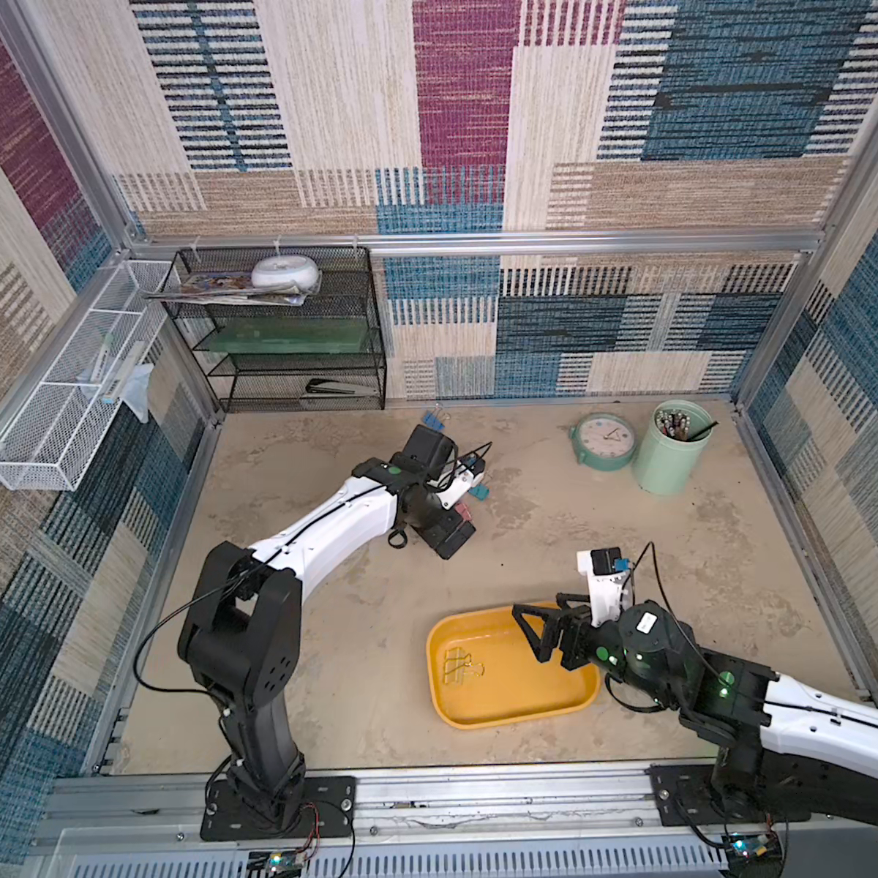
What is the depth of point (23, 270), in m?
0.734
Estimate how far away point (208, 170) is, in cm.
86.4
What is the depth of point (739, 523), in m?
1.031
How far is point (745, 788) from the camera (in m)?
0.640
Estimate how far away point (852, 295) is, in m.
0.923
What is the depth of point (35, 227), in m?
0.758
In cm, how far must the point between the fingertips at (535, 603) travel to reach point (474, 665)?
18.3
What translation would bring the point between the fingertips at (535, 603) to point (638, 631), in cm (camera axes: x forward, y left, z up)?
-18.4, -8.0, 2.0
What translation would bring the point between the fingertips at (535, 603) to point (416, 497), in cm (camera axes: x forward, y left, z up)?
-7.6, 15.7, 15.1
